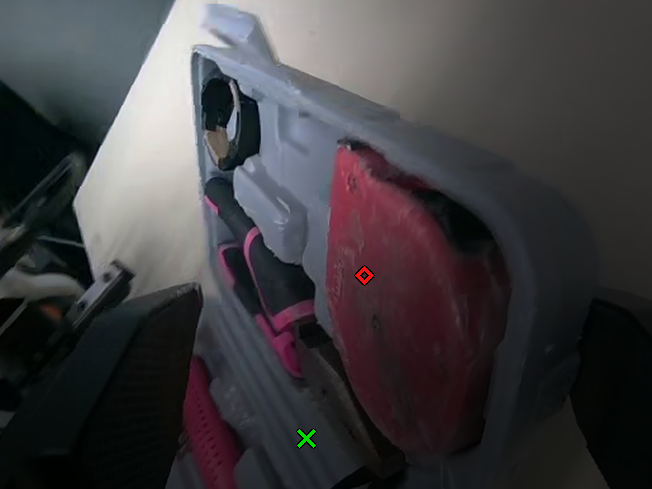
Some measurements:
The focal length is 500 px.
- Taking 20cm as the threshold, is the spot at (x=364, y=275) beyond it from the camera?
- no
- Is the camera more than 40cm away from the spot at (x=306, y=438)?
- no
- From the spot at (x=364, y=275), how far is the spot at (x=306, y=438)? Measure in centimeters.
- 10.8cm
